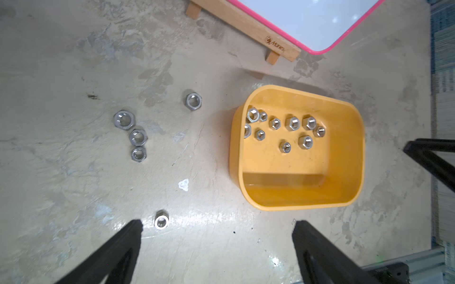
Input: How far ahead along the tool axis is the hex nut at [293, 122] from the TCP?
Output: 22.4 cm.
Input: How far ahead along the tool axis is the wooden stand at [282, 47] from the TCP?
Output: 21.3 cm.
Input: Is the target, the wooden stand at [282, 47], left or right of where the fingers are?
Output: My answer: right.
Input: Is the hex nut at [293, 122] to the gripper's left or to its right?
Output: From what I can see, right.
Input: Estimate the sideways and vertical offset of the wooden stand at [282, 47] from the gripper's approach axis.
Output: Shift 9.5 cm to the right and 9.3 cm up.
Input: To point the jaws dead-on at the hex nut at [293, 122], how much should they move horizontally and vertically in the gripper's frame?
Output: To center the hex nut at [293, 122] on the tool axis, the gripper moves 14.1 cm to the right and 2.6 cm down.
